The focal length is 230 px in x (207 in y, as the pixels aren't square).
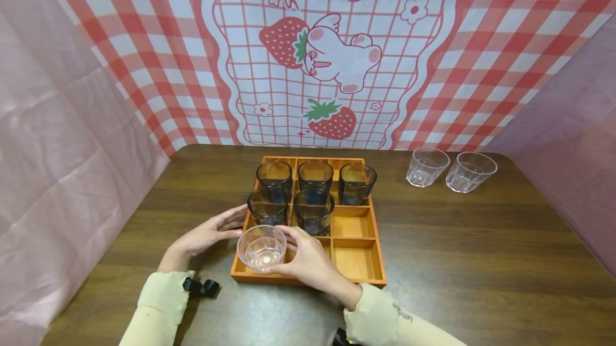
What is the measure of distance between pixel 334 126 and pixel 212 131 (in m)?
0.363

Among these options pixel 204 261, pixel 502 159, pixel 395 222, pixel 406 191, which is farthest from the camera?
pixel 502 159

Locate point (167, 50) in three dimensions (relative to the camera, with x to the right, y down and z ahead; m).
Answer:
(-0.295, -0.294, 0.510)

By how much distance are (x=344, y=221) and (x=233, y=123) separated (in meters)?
0.428

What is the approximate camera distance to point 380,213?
0.556m

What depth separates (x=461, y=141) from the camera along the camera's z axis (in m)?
0.670

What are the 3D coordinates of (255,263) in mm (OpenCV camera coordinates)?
(-92, 197, 455)

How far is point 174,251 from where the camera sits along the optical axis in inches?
15.85

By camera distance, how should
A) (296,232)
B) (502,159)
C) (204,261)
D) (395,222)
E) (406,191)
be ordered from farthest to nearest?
(502,159) → (406,191) → (395,222) → (204,261) → (296,232)

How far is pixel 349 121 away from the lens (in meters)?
0.630

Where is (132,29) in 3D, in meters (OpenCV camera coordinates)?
(-0.342, -0.319, 0.470)

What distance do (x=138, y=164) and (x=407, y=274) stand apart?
65.4 centimetres

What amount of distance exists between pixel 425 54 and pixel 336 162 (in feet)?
1.071

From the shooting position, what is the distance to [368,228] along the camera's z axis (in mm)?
521

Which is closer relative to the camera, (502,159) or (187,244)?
(187,244)

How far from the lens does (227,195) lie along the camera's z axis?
0.601 m

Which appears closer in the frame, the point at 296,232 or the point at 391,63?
the point at 296,232

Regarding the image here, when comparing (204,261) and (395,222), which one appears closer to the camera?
(204,261)

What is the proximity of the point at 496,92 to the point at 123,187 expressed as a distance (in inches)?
34.92

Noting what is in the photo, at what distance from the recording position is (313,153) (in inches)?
29.28

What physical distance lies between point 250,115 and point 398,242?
50.9 cm

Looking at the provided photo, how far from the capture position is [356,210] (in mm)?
524

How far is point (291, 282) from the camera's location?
1.432 feet
